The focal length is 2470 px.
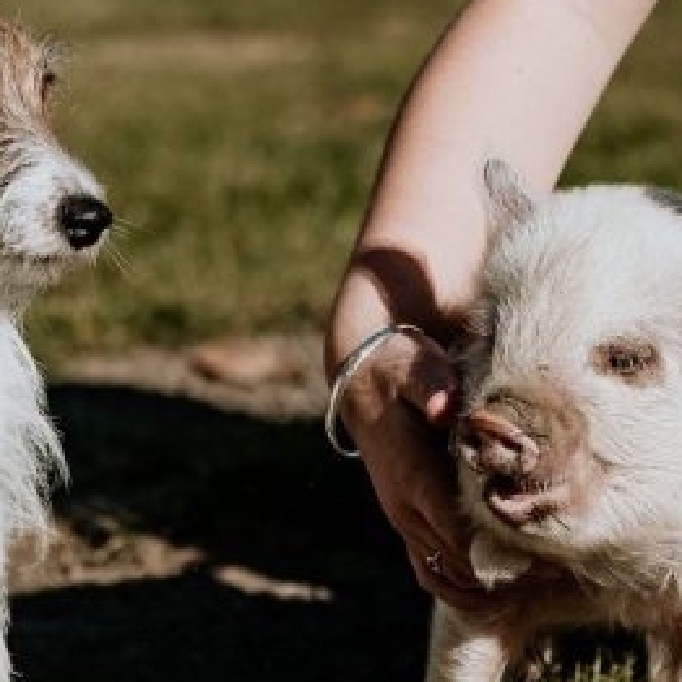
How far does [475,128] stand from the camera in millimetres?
4124

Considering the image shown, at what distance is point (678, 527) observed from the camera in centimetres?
355

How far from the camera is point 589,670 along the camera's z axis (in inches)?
181

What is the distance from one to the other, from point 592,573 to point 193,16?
32.1 feet

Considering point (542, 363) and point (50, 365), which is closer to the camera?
point (542, 363)

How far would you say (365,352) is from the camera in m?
3.78

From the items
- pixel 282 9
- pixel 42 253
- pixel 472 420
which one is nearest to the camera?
pixel 472 420

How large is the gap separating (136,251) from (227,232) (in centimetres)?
32

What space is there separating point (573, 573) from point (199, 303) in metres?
3.93

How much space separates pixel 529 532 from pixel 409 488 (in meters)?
0.31

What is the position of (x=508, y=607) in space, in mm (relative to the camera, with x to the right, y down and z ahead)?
(255, 405, 3749)

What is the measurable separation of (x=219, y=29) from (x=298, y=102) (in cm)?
239

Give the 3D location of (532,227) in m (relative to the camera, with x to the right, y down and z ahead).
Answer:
(0.28, -0.16, 3.59)

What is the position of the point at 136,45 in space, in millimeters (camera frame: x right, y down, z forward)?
(-1013, -1464, 12247)

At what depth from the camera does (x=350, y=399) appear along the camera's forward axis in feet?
12.7

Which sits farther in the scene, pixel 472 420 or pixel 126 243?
pixel 126 243

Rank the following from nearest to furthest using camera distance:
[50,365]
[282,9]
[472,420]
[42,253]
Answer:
[472,420] → [42,253] → [50,365] → [282,9]

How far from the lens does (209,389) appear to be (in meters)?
6.89

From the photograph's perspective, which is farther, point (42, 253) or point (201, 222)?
point (201, 222)

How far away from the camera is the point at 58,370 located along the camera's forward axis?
23.2 feet

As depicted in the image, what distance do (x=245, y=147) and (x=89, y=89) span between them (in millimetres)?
1678

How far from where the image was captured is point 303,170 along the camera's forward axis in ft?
29.4

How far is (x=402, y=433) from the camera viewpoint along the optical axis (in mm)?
3693
